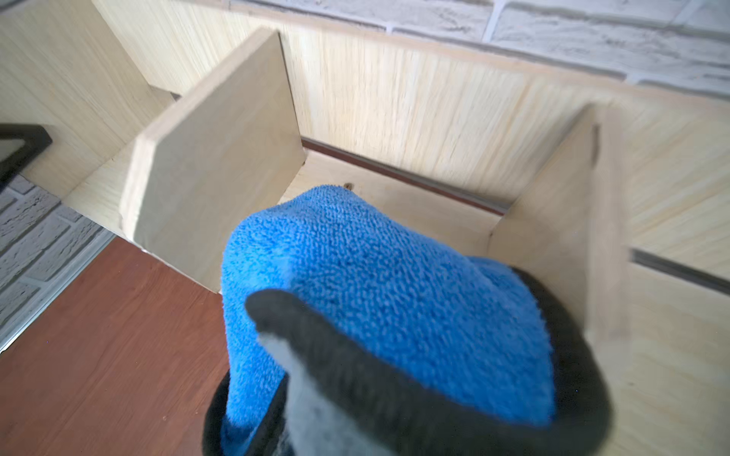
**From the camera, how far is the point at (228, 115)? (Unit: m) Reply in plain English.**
In camera coordinates, the point at (228, 115) has a depth of 0.151 m.

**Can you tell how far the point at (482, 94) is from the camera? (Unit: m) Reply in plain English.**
The estimated depth of the point at (482, 94) from the camera is 0.140 m.

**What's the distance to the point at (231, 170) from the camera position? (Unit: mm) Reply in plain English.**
In this image, the depth of the point at (231, 170) is roughly 168 mm.

